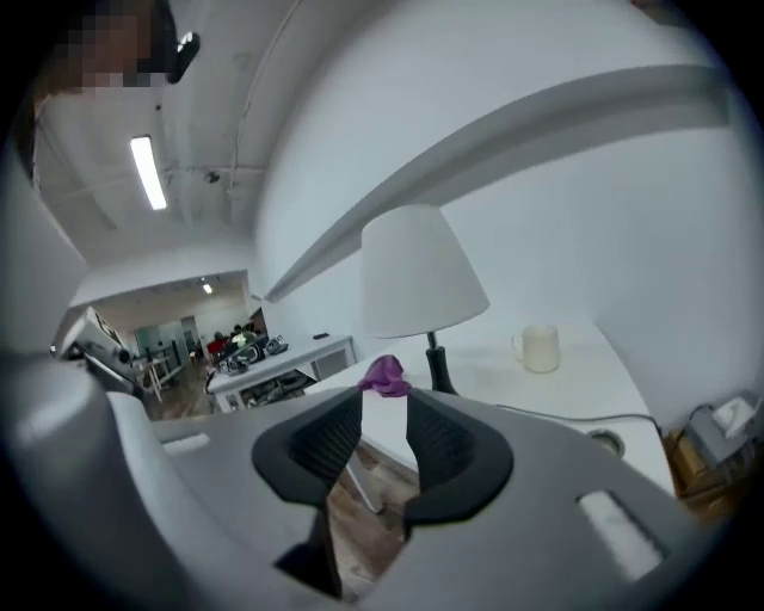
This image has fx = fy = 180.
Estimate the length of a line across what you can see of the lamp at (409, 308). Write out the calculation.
Real span ≈ 17.9 cm
Endpoints: (368, 331), (475, 273)
Apparent span = √((475 − 368)² + (331 − 273)²) = 122 px
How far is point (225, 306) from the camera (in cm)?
408.8
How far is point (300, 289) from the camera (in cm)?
188.4
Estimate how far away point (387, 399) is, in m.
0.41
